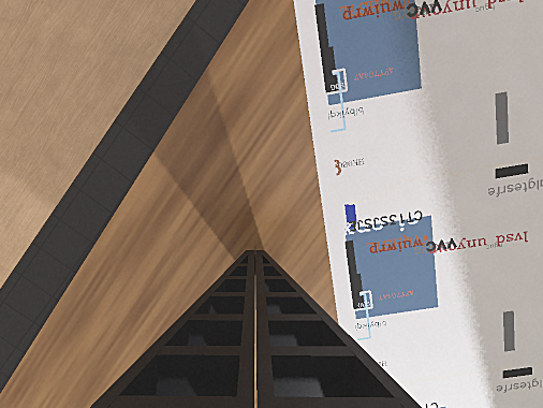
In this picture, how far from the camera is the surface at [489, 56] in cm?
about 15.5 centimetres
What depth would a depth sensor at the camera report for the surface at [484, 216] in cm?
about 17.2 centimetres
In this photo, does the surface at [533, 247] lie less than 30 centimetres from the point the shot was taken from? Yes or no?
yes
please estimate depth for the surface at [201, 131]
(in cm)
about 15.4 centimetres
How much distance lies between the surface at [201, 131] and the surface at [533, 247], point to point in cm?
about 19.8 centimetres
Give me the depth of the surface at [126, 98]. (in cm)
about 81.7 centimetres
